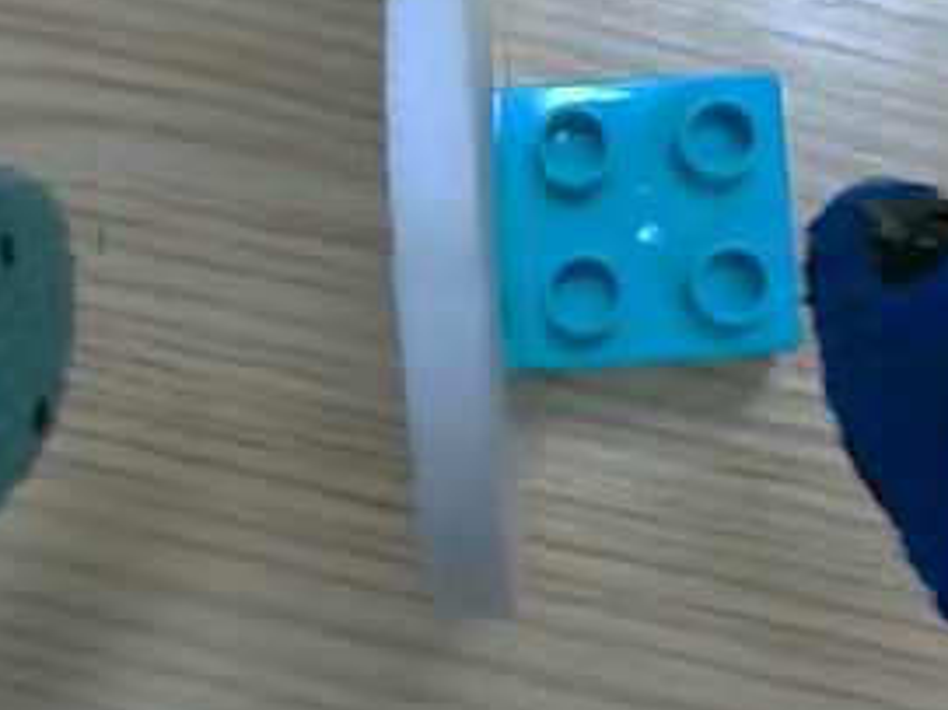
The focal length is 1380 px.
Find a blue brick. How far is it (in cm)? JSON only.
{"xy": [641, 190], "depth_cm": 15.8}
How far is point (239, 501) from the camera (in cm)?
17.7
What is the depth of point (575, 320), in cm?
15.8
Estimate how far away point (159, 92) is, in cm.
18.3
